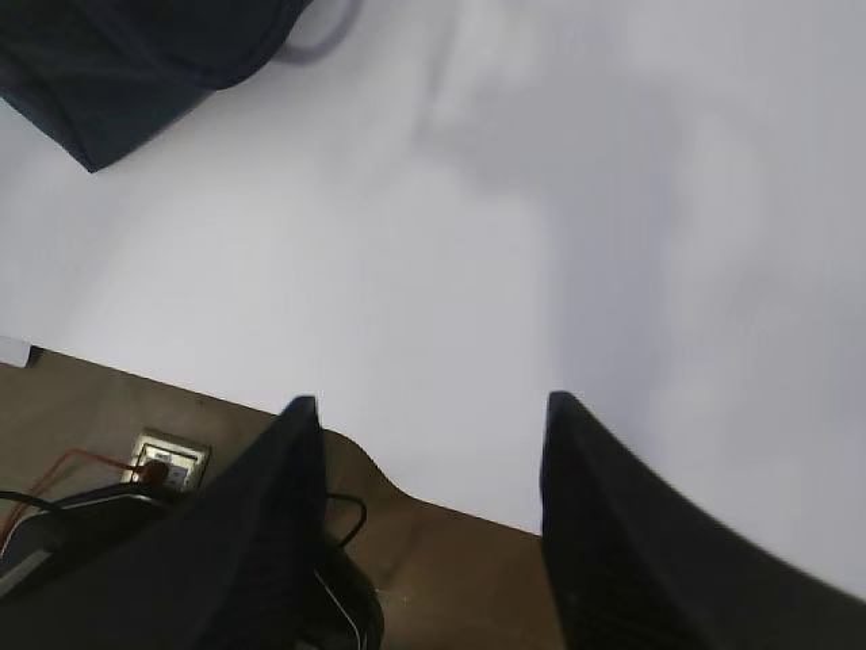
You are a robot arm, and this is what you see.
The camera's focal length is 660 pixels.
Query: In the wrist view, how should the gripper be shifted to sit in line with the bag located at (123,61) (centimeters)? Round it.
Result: 18 to the left / 4 up
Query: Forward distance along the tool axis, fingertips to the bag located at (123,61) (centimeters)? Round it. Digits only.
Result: 33
